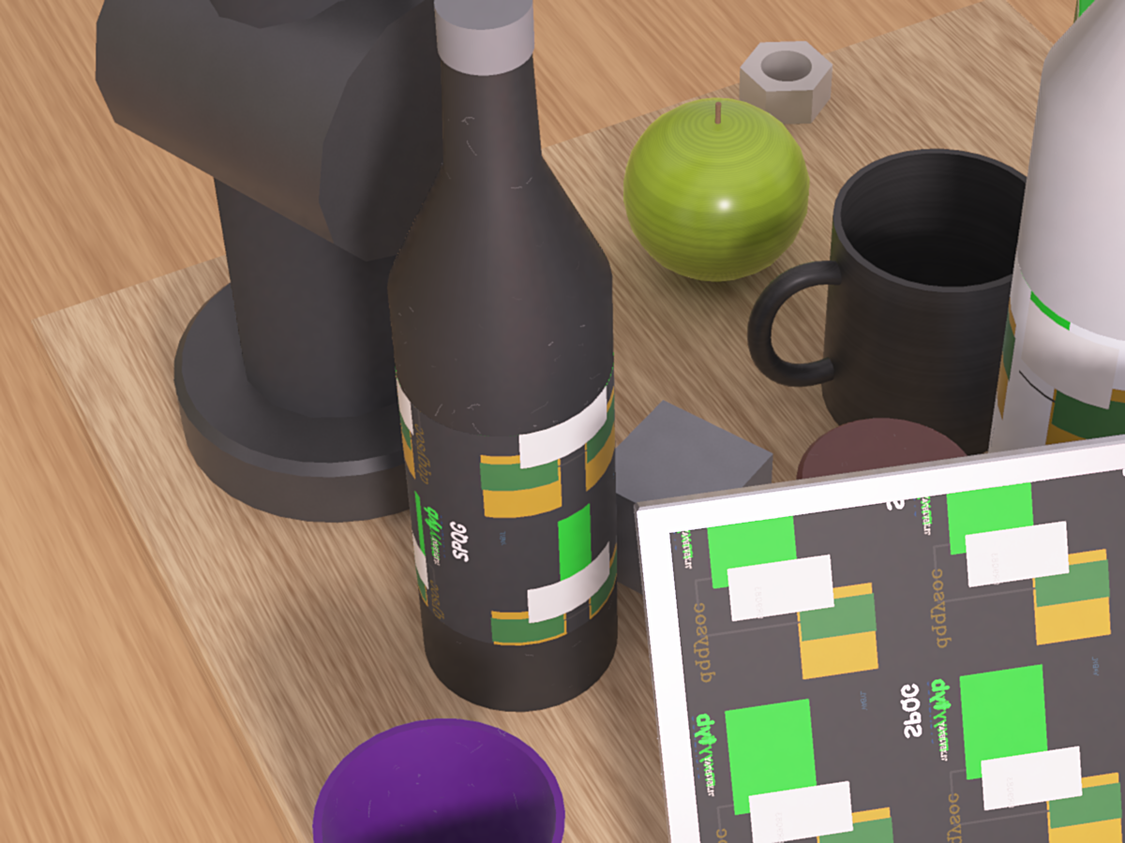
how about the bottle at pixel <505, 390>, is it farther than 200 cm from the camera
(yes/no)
No
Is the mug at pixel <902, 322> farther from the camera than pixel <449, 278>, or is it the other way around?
mug at pixel <902, 322>
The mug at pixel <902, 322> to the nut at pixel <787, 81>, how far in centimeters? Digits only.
26.5
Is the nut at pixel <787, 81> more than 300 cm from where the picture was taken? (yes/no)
No
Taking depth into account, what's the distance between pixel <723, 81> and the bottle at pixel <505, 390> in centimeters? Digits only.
152.1
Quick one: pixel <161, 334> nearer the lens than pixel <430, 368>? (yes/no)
No
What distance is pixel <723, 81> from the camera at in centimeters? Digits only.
229.5
